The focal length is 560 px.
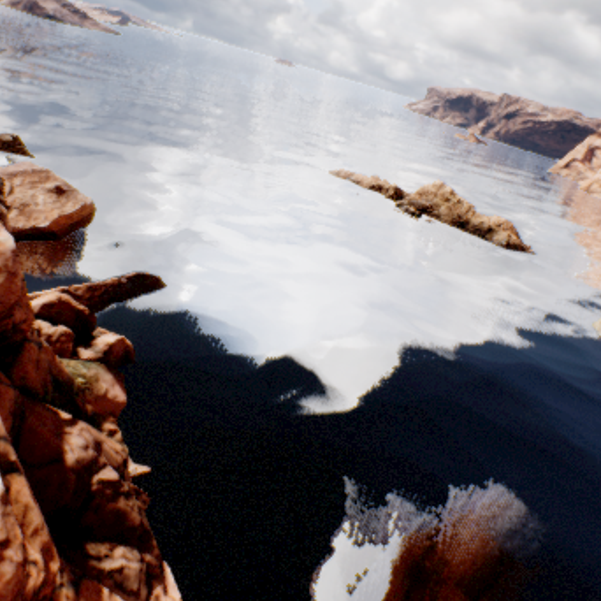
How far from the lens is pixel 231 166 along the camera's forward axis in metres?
40.0

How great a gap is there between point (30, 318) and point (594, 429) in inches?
702

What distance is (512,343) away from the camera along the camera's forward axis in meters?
24.3

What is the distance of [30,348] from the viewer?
1070cm

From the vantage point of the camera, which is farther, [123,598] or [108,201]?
[108,201]

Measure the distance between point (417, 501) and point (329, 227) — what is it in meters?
20.8

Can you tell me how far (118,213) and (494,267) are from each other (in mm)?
22342

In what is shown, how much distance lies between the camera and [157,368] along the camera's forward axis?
15.4 m

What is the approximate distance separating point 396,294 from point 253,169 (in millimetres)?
19664

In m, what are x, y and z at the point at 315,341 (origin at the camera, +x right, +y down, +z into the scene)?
(0.50, 1.26, 19.40)

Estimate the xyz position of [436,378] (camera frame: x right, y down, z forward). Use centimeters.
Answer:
(459, 249, 1952)

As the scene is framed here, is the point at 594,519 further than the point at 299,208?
No

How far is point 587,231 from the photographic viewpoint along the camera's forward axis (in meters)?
58.1

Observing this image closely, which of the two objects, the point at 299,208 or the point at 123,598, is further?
the point at 299,208

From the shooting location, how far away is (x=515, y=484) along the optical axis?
1557 centimetres

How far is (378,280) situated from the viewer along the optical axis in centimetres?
2672

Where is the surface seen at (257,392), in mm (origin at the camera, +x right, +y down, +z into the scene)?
(-1184, 2401, 15818)

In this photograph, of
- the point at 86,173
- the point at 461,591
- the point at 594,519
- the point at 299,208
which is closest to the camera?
the point at 461,591

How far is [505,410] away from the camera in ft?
62.1

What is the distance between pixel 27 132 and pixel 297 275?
2074 centimetres

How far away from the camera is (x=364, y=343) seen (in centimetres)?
2034

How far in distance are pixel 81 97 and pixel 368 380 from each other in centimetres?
4291

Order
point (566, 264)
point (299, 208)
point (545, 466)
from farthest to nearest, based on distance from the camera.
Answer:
point (566, 264), point (299, 208), point (545, 466)
